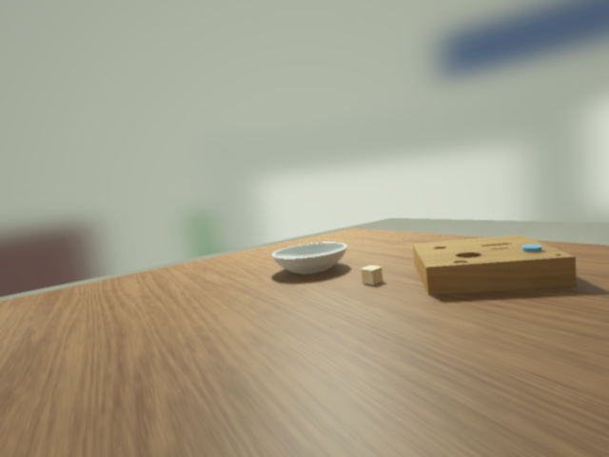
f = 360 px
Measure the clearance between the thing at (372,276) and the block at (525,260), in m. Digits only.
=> 0.066
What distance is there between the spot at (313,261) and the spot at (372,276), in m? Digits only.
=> 0.138
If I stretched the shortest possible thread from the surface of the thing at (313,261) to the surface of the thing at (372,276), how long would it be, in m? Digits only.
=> 0.094
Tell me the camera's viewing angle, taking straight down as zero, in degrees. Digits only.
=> 83
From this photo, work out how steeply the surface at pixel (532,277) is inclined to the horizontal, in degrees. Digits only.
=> 90
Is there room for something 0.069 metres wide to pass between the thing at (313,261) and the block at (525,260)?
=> Yes
